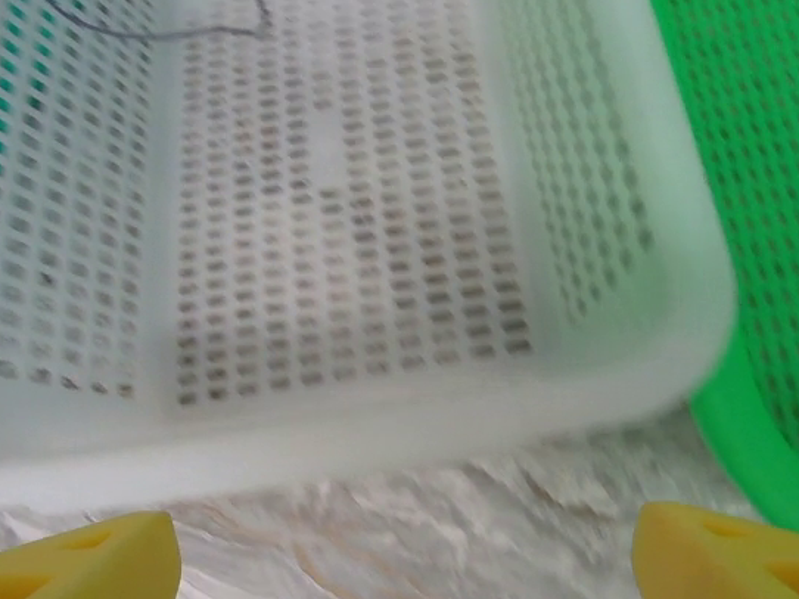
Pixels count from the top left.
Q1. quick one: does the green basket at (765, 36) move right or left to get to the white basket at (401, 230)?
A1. left

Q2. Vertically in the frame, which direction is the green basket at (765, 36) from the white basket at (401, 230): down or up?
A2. up

